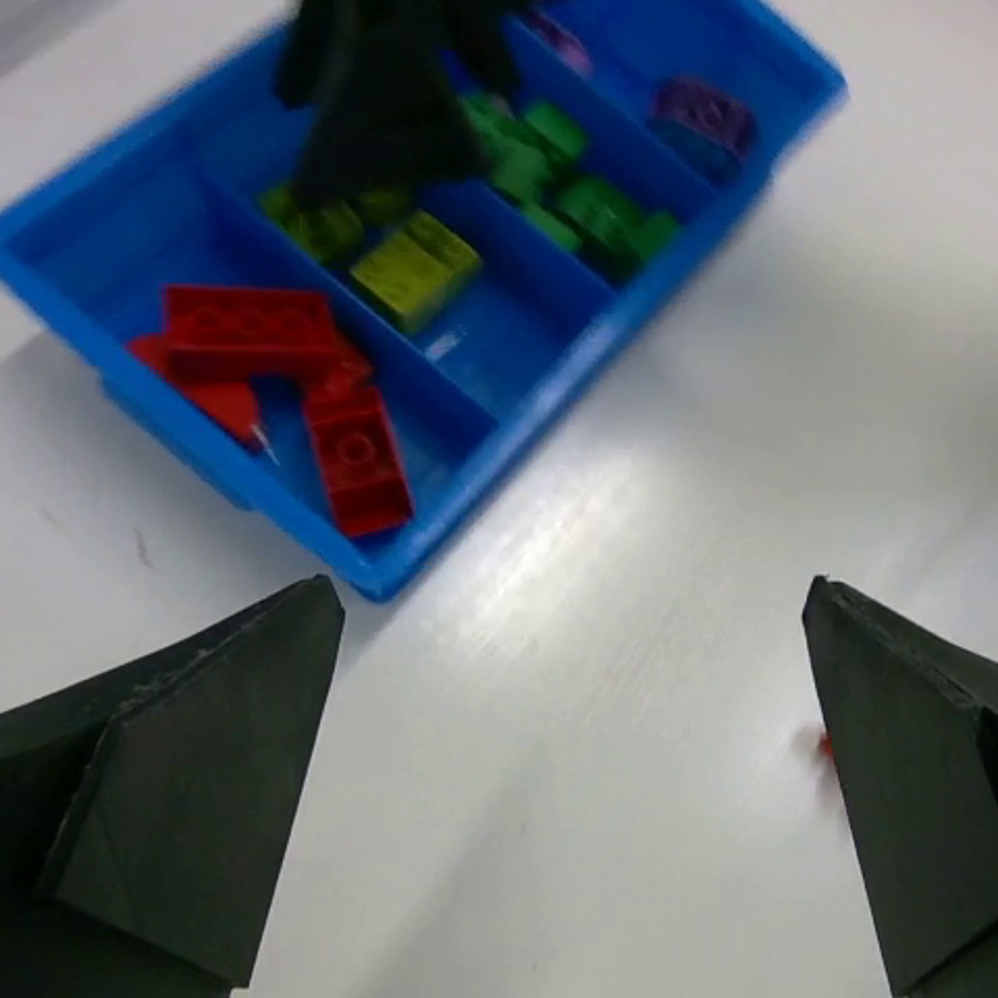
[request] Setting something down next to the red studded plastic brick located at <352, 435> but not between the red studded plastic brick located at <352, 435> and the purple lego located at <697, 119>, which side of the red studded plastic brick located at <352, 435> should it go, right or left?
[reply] Left.
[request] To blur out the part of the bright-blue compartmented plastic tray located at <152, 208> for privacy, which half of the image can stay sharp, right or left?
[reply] Right.
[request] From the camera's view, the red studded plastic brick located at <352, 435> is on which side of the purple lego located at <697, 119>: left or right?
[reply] Left.
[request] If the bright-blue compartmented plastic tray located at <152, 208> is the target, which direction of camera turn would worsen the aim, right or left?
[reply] Right.
